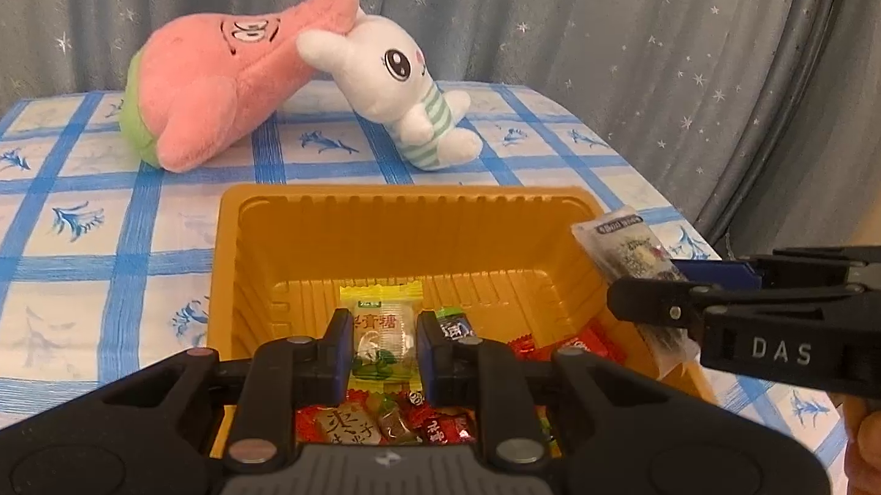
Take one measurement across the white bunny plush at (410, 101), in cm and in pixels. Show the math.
Actual size ≈ 15.8 cm
Endpoints: (344, 35), (470, 161)
Size in pixels = √((470 − 344)² + (161 − 35)²) = 178 px
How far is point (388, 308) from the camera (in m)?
0.16
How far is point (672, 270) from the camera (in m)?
0.18
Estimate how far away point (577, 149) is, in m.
0.54
